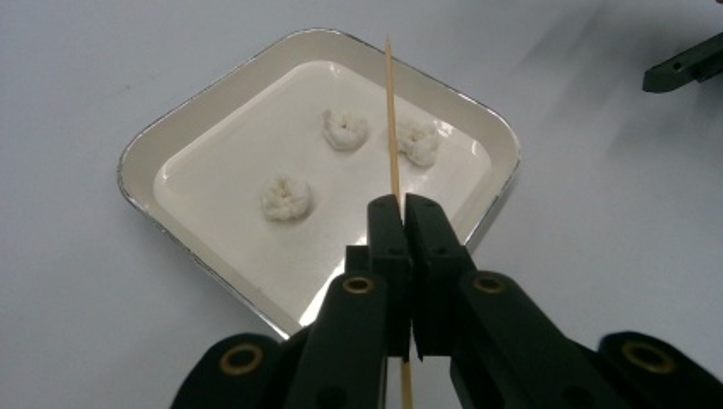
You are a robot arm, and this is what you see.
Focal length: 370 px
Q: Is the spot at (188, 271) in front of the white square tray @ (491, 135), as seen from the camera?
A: Yes
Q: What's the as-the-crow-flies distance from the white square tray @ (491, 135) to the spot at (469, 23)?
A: 120 mm
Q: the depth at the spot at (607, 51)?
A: 259 mm
